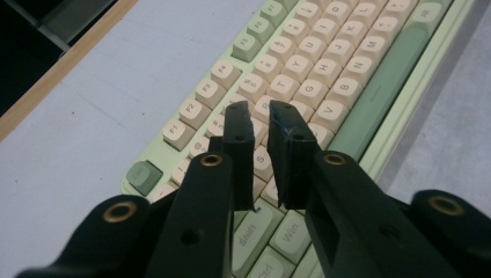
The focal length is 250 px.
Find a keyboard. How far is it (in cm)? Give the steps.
Pixel: (339, 58)
Edge pixels: (216, 62), (387, 158)
Apparent size = √((387 - 216)² + (158 - 62)²) = 196 px
Physical size ≈ 13.1 cm
Depth = focal length · physical size / apparent size = 250 · 13.1 / 196 = 16.7 cm
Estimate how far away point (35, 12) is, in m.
1.201
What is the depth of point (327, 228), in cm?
7.7
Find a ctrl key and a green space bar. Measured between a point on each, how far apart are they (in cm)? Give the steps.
Ctrl key: pixel (144, 175), depth ≈ 16.5 cm
Green space bar: pixel (357, 131), depth ≈ 14.3 cm
Gap across the image ≈ 13.4 cm
Depth gap = 16.5 - 14.3 = 2.2 cm
Straight-line distance = √(gap across the image² + depth gap²) = √(13.4² + 2.2²) = 13.6 cm
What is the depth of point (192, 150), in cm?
16.5
